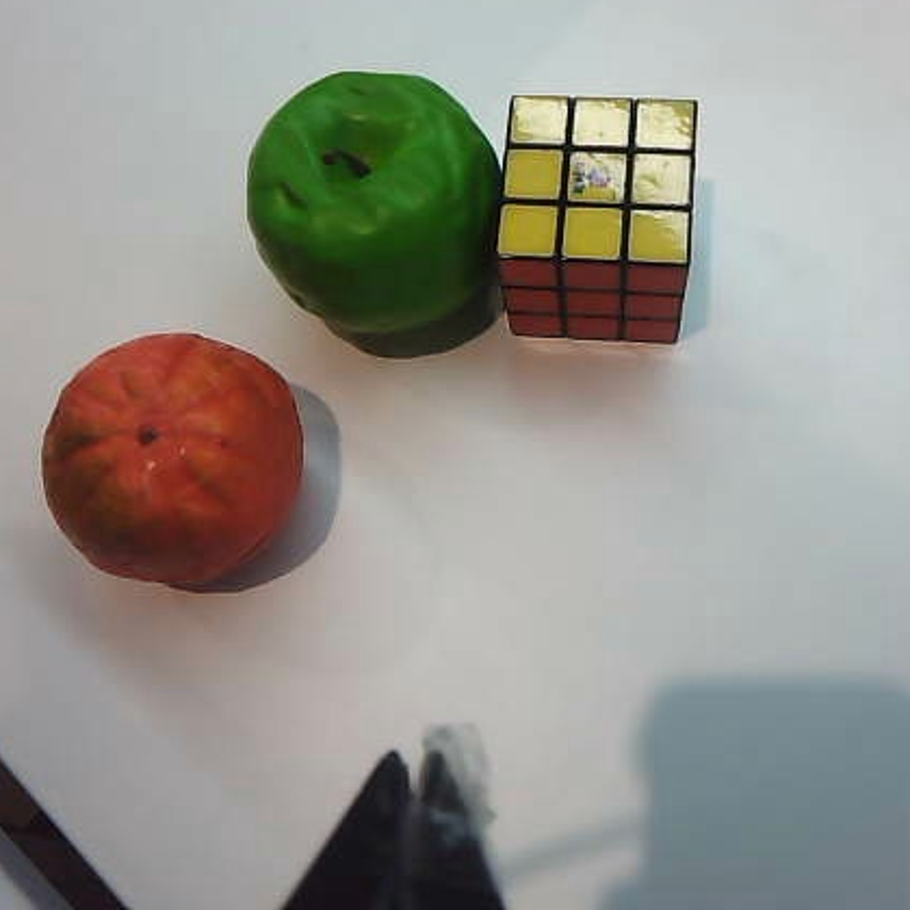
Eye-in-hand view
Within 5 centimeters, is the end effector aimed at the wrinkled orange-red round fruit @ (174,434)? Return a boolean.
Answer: false
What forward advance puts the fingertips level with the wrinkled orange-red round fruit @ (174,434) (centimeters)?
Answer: I'd say 15.4 centimeters.
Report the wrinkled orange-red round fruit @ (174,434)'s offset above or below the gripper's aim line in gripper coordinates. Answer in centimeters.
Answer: It's 6.7 centimeters down.
